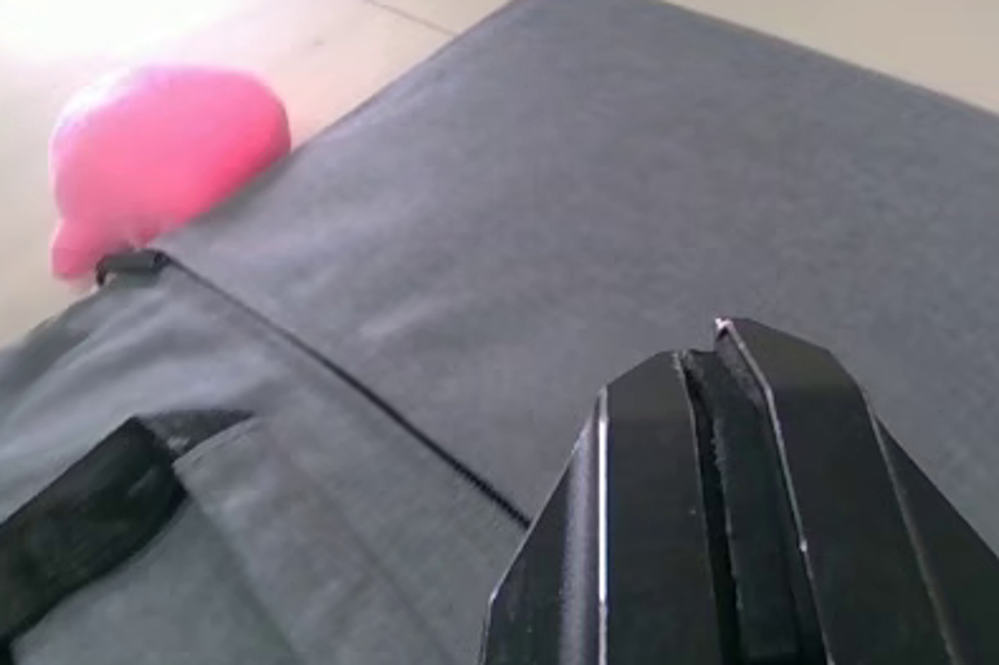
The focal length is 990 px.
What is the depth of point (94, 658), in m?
0.216
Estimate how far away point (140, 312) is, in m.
0.302
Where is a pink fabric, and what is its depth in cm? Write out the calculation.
Pixel: (155, 142)
Edges: (57, 198), (264, 86)
Span in the image = sqrt((264 - 57)^2 + (198 - 86)^2) = 235 px
True span: about 8.4 cm
Distance = focal length * true span / span in the image = 990 * 8.4 / 235 = 35.4 cm
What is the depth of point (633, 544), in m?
0.062
